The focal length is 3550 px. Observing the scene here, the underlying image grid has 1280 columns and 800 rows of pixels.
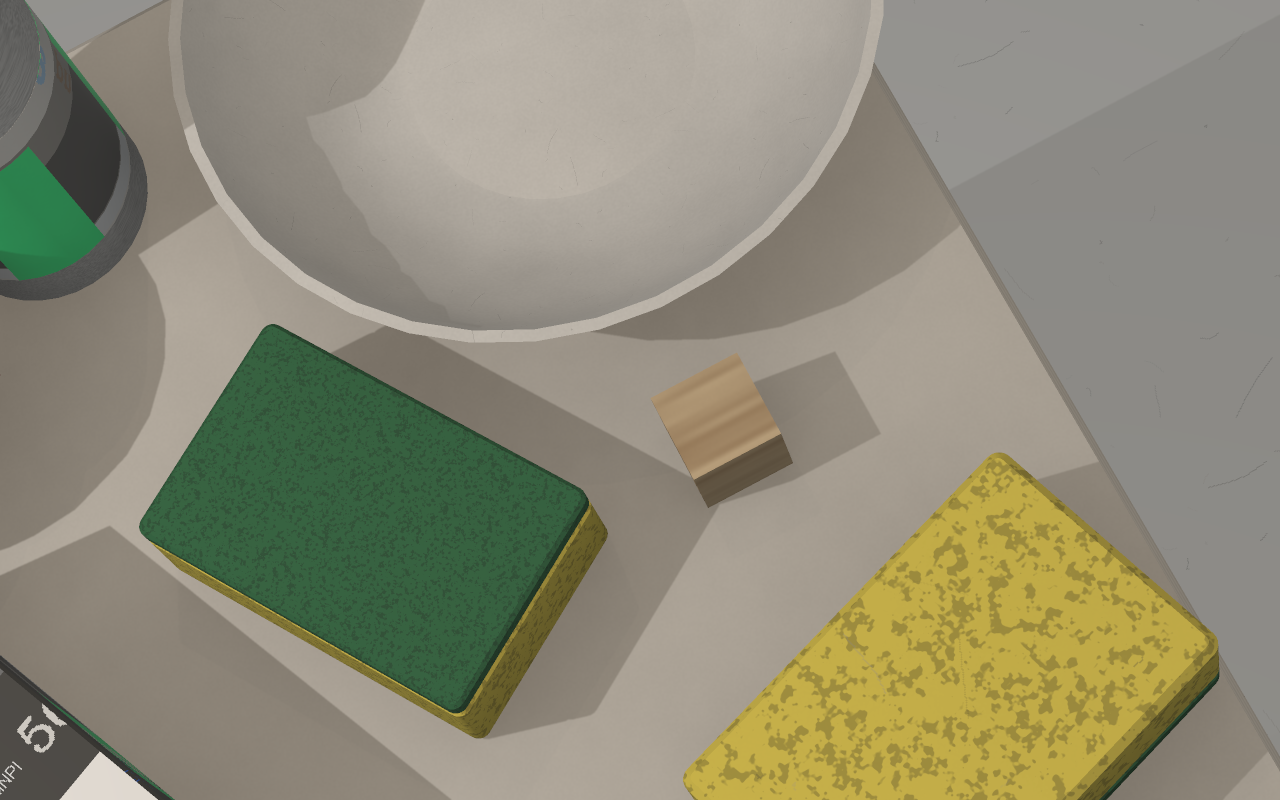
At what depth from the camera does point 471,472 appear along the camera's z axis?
82.3 centimetres

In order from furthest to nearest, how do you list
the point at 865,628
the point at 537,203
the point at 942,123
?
1. the point at 942,123
2. the point at 537,203
3. the point at 865,628

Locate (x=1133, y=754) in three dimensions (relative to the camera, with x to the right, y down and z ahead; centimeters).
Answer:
(11.0, 7.9, 79.3)

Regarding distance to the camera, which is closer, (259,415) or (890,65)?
(259,415)

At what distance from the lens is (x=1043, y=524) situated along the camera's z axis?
79.8cm

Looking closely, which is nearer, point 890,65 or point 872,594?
point 872,594

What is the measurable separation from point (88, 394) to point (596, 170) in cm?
13.8

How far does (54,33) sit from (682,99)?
868 millimetres

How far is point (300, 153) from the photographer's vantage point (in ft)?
2.87

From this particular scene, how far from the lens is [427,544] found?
81.9cm

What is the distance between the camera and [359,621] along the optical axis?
0.82m

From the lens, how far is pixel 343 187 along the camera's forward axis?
2.864 ft

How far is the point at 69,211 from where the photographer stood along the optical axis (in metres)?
0.86

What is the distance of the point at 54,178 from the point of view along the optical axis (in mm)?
840

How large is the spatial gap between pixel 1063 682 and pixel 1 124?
0.27 m

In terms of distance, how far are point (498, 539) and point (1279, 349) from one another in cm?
78.9

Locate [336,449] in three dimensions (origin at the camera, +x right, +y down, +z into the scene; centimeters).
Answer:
(-7.1, 1.2, 83.0)

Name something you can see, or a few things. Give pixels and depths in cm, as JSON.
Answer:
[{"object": "sponge", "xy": [376, 529], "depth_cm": 82.2}]
